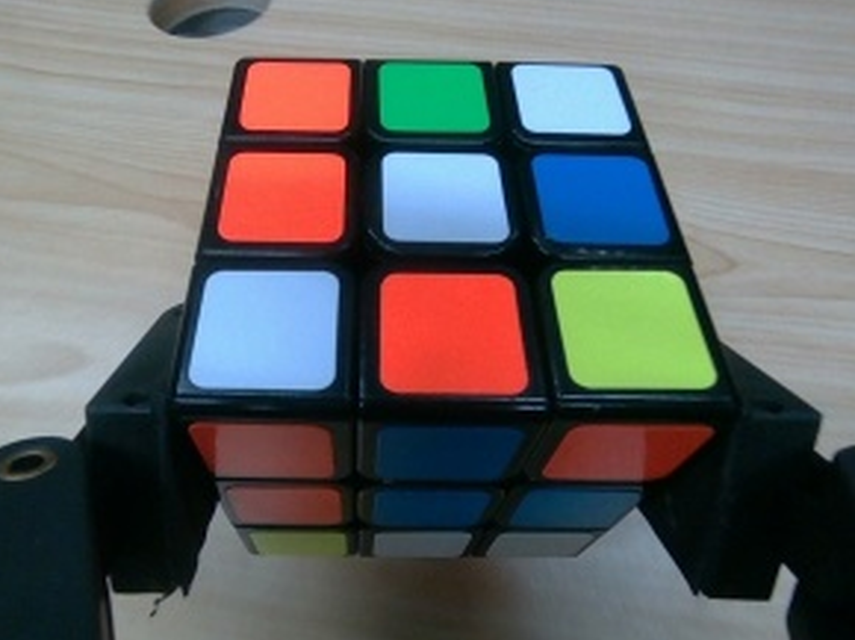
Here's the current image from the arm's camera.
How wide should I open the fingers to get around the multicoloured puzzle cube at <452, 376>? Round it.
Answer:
5 cm
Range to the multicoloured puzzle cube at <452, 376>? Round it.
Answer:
6 cm
